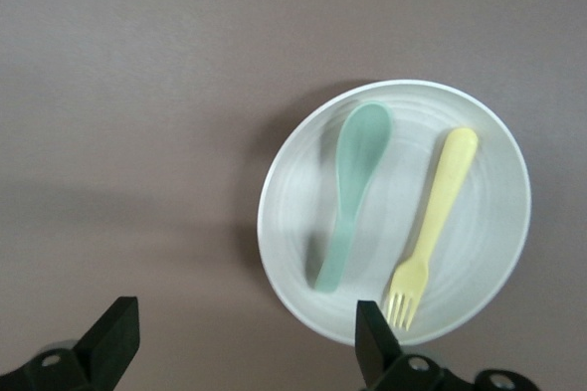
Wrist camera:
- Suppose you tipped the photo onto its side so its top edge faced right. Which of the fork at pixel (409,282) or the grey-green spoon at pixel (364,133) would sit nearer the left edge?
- The fork.
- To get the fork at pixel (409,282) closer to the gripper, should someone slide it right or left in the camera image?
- Left.
